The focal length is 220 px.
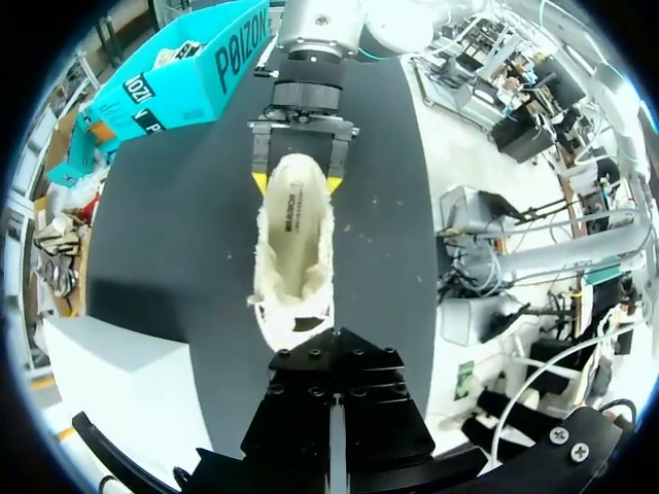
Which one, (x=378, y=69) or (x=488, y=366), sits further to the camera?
(x=488, y=366)

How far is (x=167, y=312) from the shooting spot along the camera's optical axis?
0.790ft

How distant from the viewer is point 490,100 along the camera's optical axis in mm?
1199

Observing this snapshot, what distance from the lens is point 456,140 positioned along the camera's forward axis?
4.708ft

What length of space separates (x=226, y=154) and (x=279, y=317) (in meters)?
0.269

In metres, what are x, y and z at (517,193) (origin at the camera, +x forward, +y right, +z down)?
(1.552, 1.824, -0.588)

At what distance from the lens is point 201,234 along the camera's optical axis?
27.1cm

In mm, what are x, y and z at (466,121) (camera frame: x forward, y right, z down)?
(1448, 1199, -1190)

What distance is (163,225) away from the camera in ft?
0.846

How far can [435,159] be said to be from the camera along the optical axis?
132.4 centimetres

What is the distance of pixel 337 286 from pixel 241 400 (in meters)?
0.228

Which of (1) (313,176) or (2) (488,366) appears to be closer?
(1) (313,176)

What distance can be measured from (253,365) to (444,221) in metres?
1.065

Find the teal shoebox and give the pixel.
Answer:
[186, 77]

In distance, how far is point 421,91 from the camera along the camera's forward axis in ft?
4.673

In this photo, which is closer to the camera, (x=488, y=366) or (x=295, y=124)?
(x=295, y=124)

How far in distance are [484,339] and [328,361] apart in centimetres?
106.0

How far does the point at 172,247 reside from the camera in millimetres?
258
